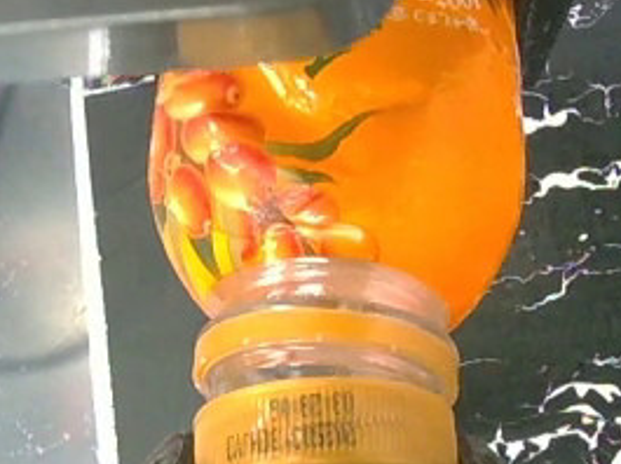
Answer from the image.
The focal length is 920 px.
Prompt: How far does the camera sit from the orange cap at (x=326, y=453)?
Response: 11.8 centimeters.

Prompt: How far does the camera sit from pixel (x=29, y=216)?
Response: 49.2 centimeters.

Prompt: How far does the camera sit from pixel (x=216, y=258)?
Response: 14.0 centimeters.

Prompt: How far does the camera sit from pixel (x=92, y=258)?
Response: 48.1 centimeters.

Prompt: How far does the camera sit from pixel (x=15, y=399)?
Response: 46.4 centimeters.

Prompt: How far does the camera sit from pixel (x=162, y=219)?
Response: 15.1 centimeters.

